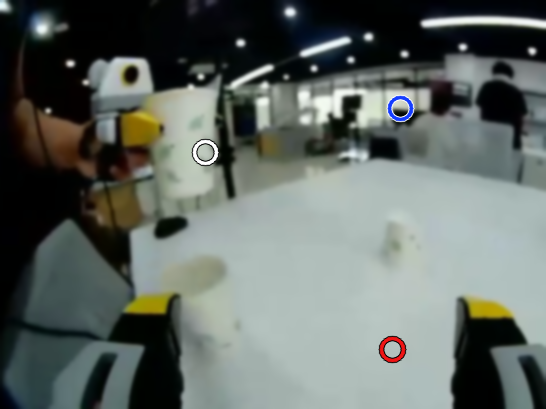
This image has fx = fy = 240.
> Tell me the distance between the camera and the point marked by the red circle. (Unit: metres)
Approximately 0.20m.
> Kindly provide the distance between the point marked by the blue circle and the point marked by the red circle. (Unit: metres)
Around 6.07m, point to point.
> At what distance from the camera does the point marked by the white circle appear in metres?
Its depth is about 0.18m.
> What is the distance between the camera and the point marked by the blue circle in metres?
The depth is 4.86m.
